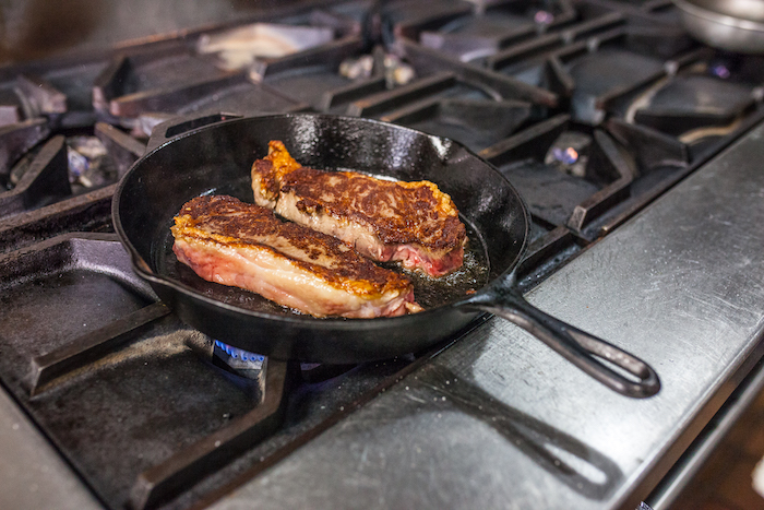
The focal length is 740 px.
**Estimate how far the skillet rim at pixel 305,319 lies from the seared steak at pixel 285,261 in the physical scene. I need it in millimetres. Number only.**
110

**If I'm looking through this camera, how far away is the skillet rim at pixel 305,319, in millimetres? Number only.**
457

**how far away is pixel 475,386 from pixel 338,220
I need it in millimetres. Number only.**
202

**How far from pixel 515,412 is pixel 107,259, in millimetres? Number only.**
342

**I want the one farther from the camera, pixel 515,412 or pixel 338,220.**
pixel 338,220

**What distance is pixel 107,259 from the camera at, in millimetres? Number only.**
592

